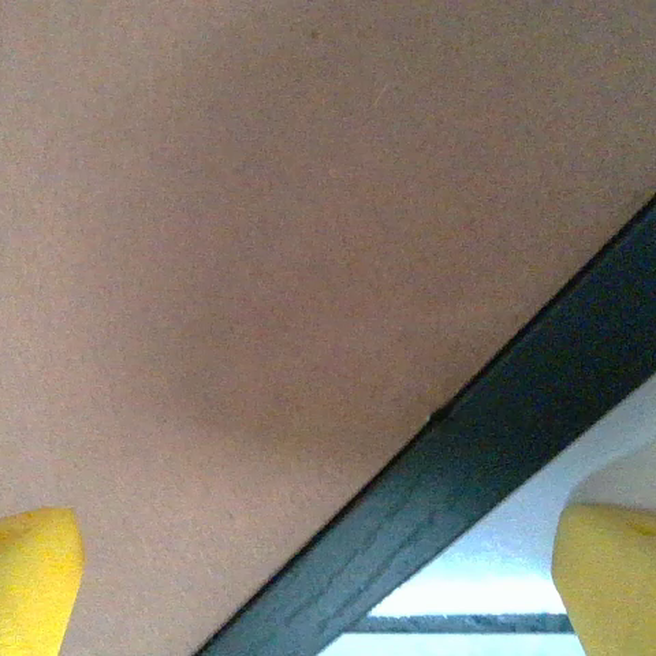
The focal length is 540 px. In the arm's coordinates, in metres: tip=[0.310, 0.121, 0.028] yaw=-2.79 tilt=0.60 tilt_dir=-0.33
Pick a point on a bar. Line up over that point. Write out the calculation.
Bar: pixel (525, 425)
Spot straight below the gripper: (353, 501)
Offset right in the image ≈ 0.031 m
Offset up in the image ≈ 0.018 m
Image right, in the arm's axes = (cos(yaw), sin(yaw)) = (cos(-2.79), sin(-2.79)) = (-0.939, -0.344)
Image up, in the arm's axes = (-sin(yaw), cos(yaw)) = (0.344, -0.939)
Move = offset right × image right + offset up × image up = 0.031 × (-0.939, -0.344) + 0.018 × (0.344, -0.939) = (-0.023, -0.028) m
New position = tip + move = (0.310, 0.121) + (-0.023, -0.028) = (0.287, 0.093) m
Distance to move = √((-0.023)² + (-0.028)²) = 0.036 m
Already lined up (within 0.02 m)? 0.036 ≥ 0.02, so no
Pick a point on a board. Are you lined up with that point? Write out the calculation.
Board: pixel (212, 246)
Spot straight below the gripper: (353, 501)
Offset right in the image ≈ -0.032 m
Offset up in the image ≈ 0.050 m
Image right, in the arm's axes = (cos(yaw), sin(yaw)) = (cos(-2.79), sin(-2.79)) = (-0.939, -0.344)
Image up, in the arm's axes = (-sin(yaw), cos(yaw)) = (0.344, -0.939)
Move = offset right × image right + offset up × image up = -0.032 × (-0.939, -0.344) + 0.050 × (0.344, -0.939) = (0.047, -0.036) m
New position = tip + move = (0.310, 0.121) + (0.047, -0.036) = (0.357, 0.085) m
Distance to move = √(0.047² + (-0.036)²) = 0.059 m
Lined up (within 0.02 m)? 0.059 ≥ 0.02, so no
